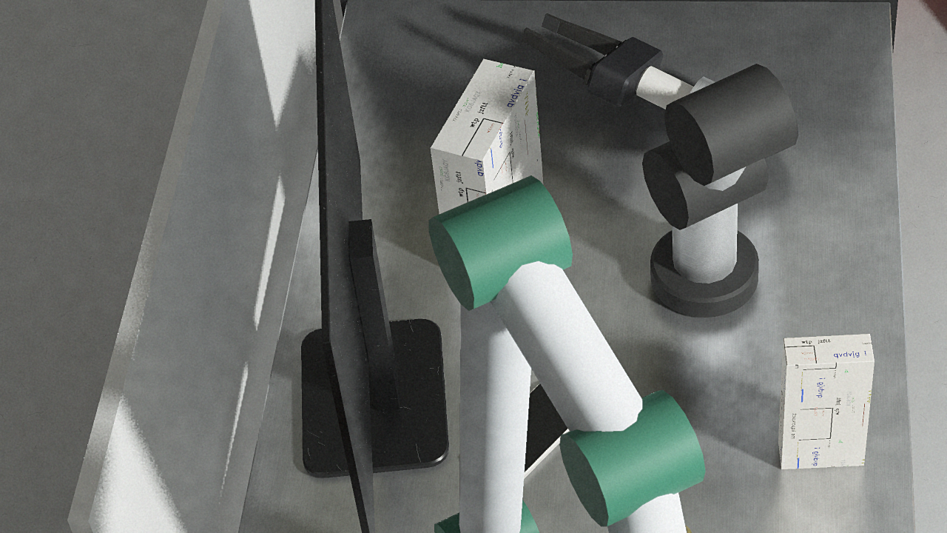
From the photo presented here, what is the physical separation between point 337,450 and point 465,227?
2.869 ft

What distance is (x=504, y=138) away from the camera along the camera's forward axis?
8.134 feet

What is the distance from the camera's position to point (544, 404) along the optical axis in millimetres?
2451

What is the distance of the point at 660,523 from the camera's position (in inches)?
64.00

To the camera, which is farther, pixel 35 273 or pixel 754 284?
pixel 35 273

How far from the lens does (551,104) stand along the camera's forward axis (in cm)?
279.3

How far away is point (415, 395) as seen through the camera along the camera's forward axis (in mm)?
2472

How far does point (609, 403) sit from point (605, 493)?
0.227 ft

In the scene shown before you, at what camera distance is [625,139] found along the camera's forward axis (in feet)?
8.983

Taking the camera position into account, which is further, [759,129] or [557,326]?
[759,129]

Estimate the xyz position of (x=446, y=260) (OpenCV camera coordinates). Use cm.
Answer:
(-2.1, -0.4, 164.0)

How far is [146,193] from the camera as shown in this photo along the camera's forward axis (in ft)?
11.853

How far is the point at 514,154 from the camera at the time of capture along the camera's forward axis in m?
2.531

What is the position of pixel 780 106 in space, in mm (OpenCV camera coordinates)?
(332, -173, 2273)

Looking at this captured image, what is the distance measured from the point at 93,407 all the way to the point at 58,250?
35.4 cm

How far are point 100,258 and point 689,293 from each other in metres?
1.343

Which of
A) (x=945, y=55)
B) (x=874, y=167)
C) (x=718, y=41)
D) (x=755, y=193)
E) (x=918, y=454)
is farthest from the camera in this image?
(x=945, y=55)
